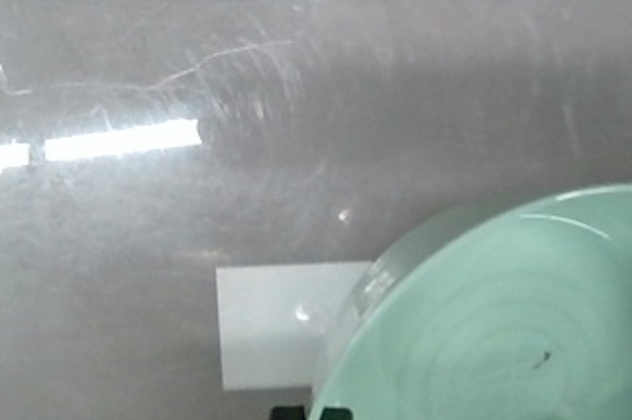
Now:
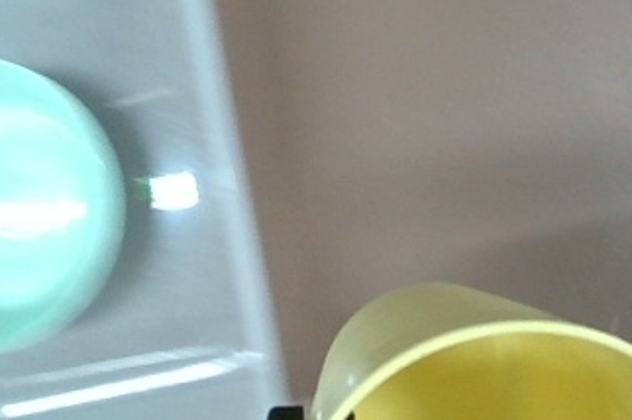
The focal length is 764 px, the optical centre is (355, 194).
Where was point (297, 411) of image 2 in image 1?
on the gripper
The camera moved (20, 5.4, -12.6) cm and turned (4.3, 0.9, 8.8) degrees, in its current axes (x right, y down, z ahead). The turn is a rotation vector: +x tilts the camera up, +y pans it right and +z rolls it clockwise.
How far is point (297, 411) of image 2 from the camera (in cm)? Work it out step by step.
Match in image 1: it moves with the camera, so can't triangulate
Depth by eye ≈ 16.0 cm
